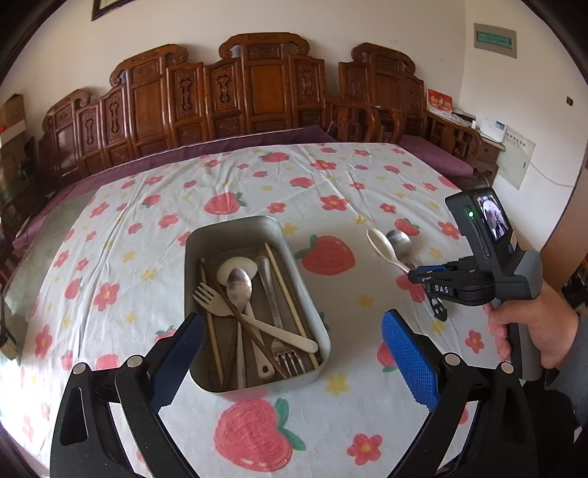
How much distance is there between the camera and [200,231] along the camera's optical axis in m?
0.280

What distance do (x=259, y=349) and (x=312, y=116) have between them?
1327 millimetres

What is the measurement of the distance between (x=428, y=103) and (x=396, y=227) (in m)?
1.618

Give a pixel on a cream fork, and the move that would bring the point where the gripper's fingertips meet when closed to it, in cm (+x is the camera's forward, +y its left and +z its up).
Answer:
(209,298), offset (11.7, 9.8, -2.1)

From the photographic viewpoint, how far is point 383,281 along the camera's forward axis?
0.290 metres

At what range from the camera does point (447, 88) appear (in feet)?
3.863

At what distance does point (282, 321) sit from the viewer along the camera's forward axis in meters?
0.247

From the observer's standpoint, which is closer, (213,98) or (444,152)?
(213,98)

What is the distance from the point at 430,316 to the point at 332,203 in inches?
10.50

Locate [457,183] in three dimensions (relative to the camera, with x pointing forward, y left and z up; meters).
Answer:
(0.970, -0.904, 0.368)

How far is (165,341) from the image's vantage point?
8.0 cm

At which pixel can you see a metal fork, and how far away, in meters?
(288, 357), 0.214 meters

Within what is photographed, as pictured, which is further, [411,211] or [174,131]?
[174,131]

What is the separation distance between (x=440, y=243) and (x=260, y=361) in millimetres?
351

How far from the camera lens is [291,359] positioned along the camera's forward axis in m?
0.212

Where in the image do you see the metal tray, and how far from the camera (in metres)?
(239, 235), 0.309 metres

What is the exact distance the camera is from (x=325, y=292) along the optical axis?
10.94 inches

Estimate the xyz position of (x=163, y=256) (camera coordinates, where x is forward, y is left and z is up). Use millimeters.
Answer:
(319, 207, -9)

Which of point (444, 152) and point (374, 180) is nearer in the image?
point (374, 180)

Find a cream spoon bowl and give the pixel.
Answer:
(233, 263)

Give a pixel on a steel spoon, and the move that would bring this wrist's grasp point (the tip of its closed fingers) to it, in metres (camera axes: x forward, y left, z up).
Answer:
[239,285], offset (0.116, 0.061, -0.004)

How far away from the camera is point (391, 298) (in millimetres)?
269
